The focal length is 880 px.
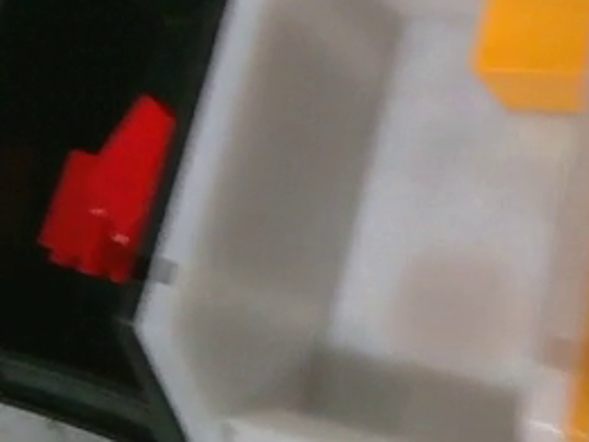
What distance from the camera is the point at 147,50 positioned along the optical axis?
377mm

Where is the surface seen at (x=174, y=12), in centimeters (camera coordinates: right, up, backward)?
(-4.9, 8.7, -37.1)

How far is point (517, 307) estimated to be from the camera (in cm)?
26.7

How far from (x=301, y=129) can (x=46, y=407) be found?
0.138m

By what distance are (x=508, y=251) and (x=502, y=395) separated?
4.5cm

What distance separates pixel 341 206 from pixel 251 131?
5.3cm

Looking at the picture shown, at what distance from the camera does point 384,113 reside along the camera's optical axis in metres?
0.305

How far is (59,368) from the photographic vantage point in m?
0.309

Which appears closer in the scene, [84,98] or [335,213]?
[335,213]

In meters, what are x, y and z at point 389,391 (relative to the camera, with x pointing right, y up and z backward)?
(0.031, -0.054, -0.283)

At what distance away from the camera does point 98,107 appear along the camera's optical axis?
1.177 feet

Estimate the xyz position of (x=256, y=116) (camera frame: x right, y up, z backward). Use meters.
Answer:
(-0.010, 0.030, -0.253)

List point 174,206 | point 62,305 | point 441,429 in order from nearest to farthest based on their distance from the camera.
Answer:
point 174,206 < point 441,429 < point 62,305

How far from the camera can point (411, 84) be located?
30.6cm

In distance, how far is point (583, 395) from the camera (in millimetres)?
173

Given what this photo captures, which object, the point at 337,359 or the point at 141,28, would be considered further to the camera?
the point at 141,28

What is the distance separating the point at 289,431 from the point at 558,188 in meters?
0.110

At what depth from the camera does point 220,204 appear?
0.247 meters

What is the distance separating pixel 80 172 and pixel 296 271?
0.111m

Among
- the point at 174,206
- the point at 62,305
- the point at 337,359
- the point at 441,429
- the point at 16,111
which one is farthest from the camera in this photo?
the point at 62,305

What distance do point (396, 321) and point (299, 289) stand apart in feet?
0.114

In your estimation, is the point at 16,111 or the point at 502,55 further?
the point at 16,111

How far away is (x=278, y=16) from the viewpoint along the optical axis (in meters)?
0.256
